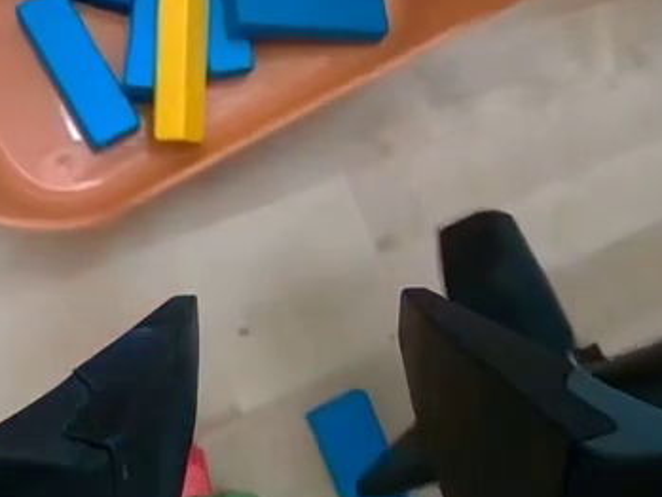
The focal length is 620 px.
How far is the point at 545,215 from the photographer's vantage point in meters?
0.377

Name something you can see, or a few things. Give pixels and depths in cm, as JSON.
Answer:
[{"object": "orange bin", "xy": [0, 158], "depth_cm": 25.8}]

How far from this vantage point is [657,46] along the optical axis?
1.383ft

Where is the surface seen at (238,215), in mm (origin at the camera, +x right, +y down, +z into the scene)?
(-47, -17, 304)

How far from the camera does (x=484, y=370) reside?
3.10 inches

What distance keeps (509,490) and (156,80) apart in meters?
0.241

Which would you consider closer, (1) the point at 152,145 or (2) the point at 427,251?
(1) the point at 152,145

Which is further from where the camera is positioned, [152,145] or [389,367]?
[389,367]

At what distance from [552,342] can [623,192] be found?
0.795 ft

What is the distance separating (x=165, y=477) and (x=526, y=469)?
1.70 inches

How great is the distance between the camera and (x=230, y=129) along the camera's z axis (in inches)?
11.96

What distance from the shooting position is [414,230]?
1.126ft

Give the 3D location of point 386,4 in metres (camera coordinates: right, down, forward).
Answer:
(0.029, -0.134, 0.339)

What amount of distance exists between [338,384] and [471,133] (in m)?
0.160

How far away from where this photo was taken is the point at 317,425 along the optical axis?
11.80 inches

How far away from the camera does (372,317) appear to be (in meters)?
0.330

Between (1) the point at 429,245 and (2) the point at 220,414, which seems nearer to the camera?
(2) the point at 220,414

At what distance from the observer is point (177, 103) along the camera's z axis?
10.56 inches
